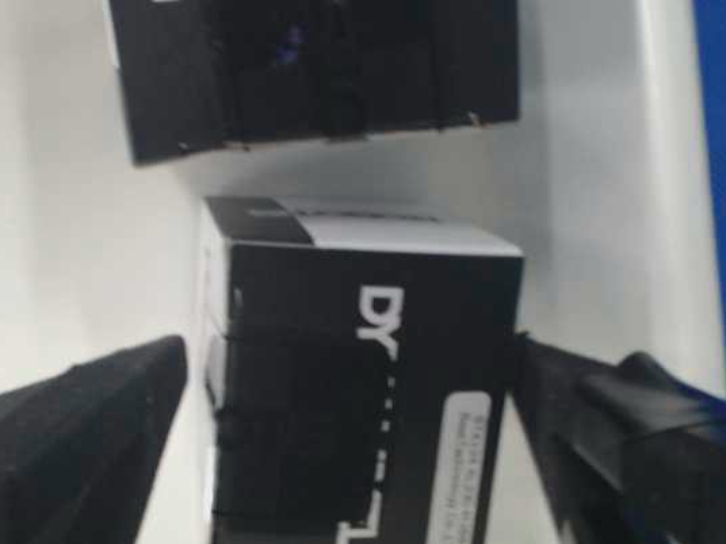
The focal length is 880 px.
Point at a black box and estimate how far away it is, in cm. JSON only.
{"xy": [355, 351], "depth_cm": 13.6}
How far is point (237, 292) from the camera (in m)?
0.13
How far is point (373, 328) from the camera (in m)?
0.14
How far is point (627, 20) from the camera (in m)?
0.16
